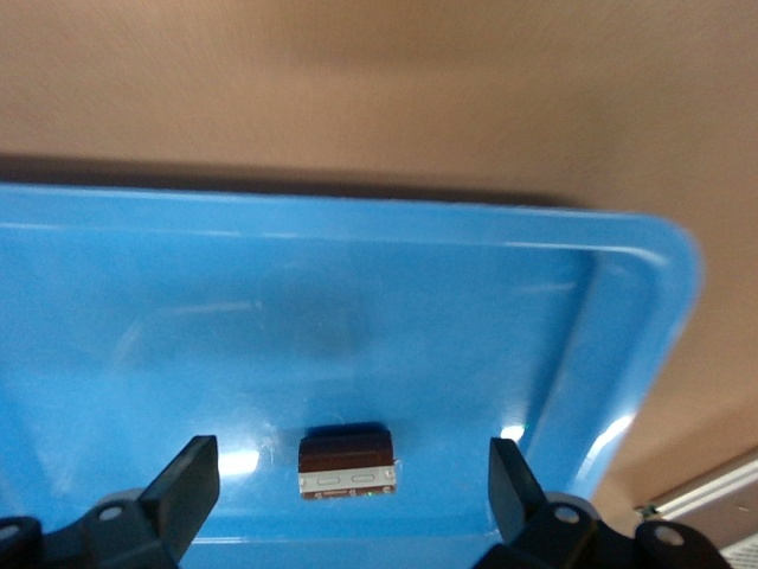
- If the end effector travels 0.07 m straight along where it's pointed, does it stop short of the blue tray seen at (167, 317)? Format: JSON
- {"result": false}
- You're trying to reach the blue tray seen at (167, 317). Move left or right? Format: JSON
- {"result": "left"}
